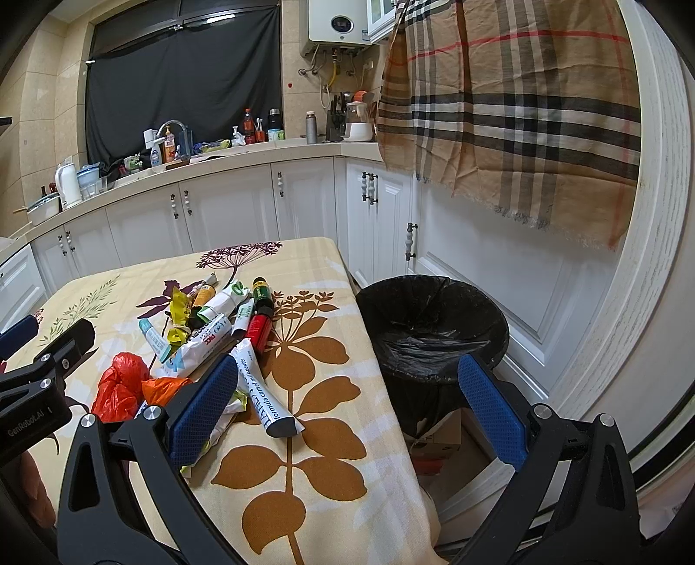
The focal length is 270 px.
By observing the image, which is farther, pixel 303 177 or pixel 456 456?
pixel 303 177

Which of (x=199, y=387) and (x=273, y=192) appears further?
(x=273, y=192)

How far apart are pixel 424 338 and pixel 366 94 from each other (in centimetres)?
151.5

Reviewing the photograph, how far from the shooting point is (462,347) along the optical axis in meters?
0.446

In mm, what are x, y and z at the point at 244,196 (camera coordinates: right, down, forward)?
(-475, -380, 1114)

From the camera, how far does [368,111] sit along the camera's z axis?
1.257 m

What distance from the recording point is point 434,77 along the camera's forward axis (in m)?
0.429

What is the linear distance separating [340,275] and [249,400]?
0.225 m

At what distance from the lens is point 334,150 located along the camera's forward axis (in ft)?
3.732

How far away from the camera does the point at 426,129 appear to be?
0.518 metres

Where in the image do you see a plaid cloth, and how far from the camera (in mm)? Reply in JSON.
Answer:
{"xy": [513, 109], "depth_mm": 294}

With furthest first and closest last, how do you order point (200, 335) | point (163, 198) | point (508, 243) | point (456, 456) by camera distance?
point (163, 198) → point (456, 456) → point (508, 243) → point (200, 335)

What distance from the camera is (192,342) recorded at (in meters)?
0.231

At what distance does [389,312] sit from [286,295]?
0.796ft

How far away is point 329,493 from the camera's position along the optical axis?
0.138 m

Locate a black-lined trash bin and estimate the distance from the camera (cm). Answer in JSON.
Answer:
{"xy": [435, 330], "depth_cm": 53.6}

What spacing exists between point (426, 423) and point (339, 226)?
110.6 cm

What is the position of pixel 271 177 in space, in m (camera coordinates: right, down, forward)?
(-0.352, -0.466, 1.115)

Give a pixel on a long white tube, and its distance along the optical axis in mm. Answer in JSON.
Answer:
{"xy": [265, 400], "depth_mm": 173}

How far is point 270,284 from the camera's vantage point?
0.376 metres

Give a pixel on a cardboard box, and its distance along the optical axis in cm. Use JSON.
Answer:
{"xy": [439, 439], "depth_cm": 46.7}
